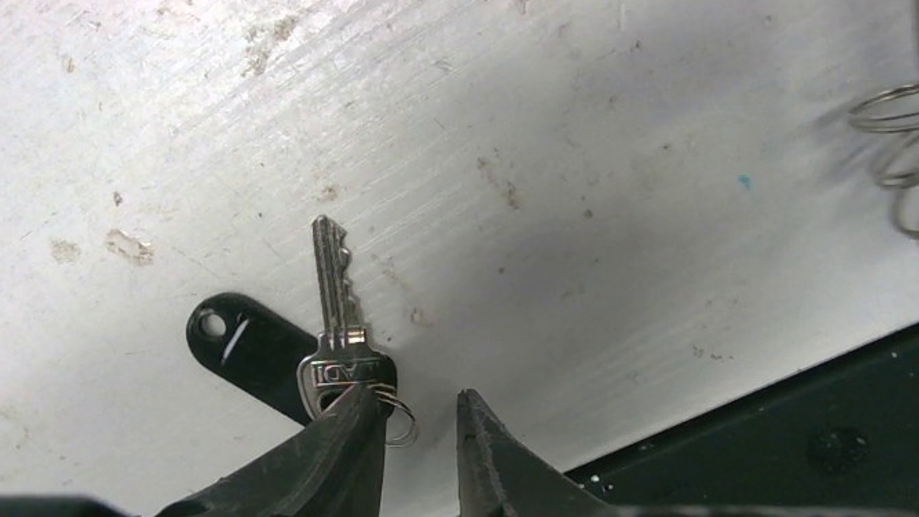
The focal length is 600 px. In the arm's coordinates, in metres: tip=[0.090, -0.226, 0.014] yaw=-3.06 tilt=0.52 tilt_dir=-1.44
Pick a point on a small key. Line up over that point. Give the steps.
Small key: pixel (347, 363)
Going straight down, the gripper lands at: (417, 387)
Gap right in the picture: about -0.017 m
Gap up in the picture: about 0.006 m
Picture right, in the arm's axes = (cos(yaw), sin(yaw)) = (cos(-3.06), sin(-3.06)) = (-0.997, -0.082)
Picture up, in the arm's axes = (-sin(yaw), cos(yaw)) = (0.082, -0.997)
Move = gap right * picture right + gap up * picture up = -0.017 * (-0.997, -0.082) + 0.006 * (0.082, -0.997) = (0.017, -0.005) m
Target = tip + move = (0.090, -0.226) + (0.017, -0.005) = (0.107, -0.231) m
Length of the move = sqrt(0.017^2 + (-0.005)^2) = 0.018 m
Lined up before moving (within 0.02 m)? 0.018 < 0.02, so yes
